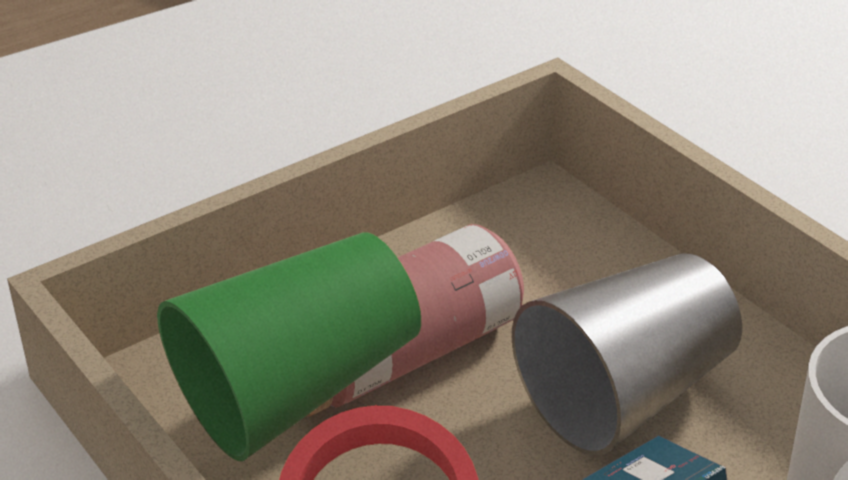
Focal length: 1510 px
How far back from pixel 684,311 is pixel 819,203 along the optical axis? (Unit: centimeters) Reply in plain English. The gap is 20.8 centimeters.
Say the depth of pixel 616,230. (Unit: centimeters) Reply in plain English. About 99.0 centimeters from the camera.
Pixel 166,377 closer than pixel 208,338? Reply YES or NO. NO.
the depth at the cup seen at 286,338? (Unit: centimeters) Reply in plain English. 73.4 centimeters from the camera.
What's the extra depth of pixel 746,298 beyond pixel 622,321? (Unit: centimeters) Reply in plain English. That's about 14.5 centimeters.
